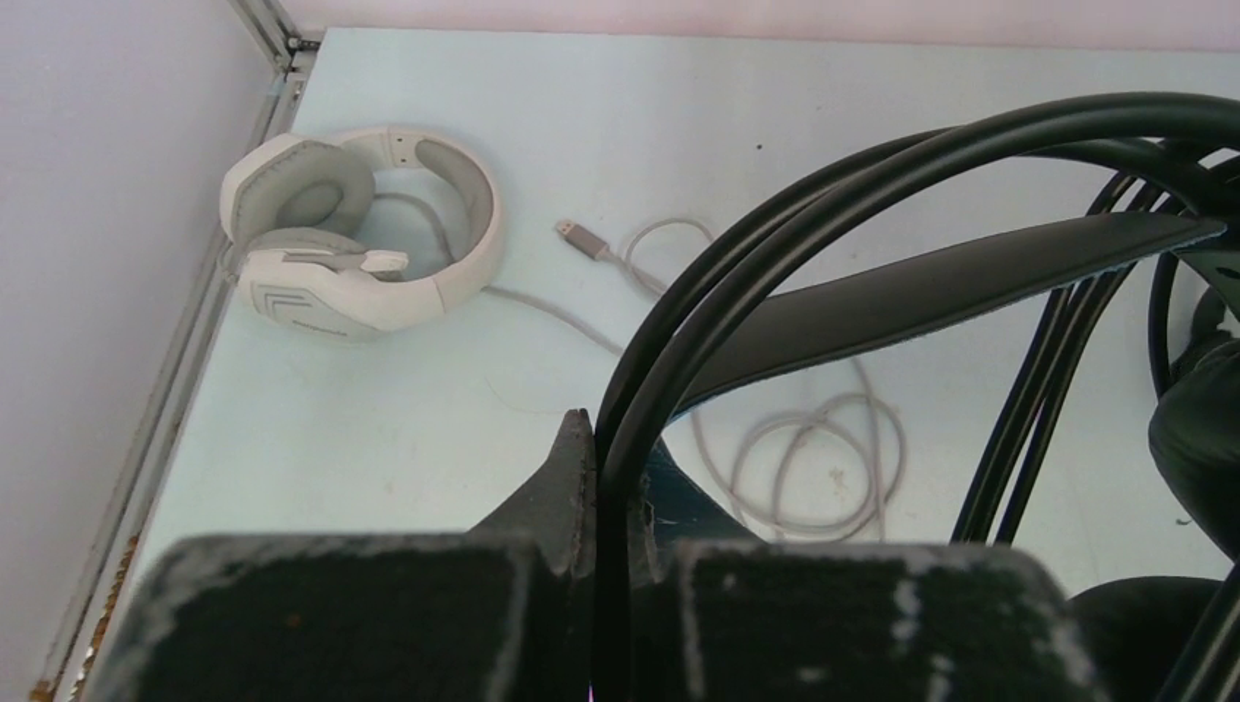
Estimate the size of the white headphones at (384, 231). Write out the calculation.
True size ≈ 19.5 cm
Opposite edges: (233, 243), (498, 223)
Size in pixels = √((498 − 233)² + (243 − 223)²) = 266 px
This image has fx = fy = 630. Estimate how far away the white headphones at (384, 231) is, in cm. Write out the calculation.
Distance = focal length × true size ÷ size in pixels = 630 × 19.5 ÷ 266 = 46.2 cm
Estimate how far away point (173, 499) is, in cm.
46.2
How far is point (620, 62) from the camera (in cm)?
61.6
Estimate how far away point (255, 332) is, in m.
0.514
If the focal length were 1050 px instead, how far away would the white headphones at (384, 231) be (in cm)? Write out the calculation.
Distance = focal length × true size ÷ size in pixels = 1050 × 19.5 ÷ 266 = 77.0 cm
